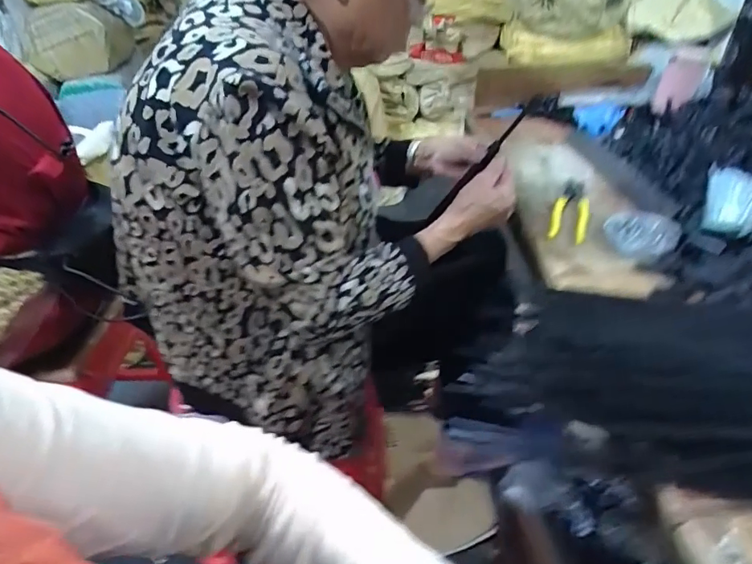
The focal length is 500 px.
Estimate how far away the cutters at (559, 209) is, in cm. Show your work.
Endpoints: (583, 185), (573, 238)
Actual span ≈ 7.7 cm
Span in the image = √((583 − 573)² + (238 − 185)²) = 54 px
Depth = focal length × actual span / span in the image = 500 × 7.7 / 54 = 71.3 cm
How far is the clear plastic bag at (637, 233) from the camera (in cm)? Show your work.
Endpoints: (603, 223), (676, 246)
Actual span ≈ 10.0 cm
Span in the image = √((676 − 603)² + (246 − 223)²) = 77 px
Depth = focal length × actual span / span in the image = 500 × 10.0 / 77 = 64.9 cm
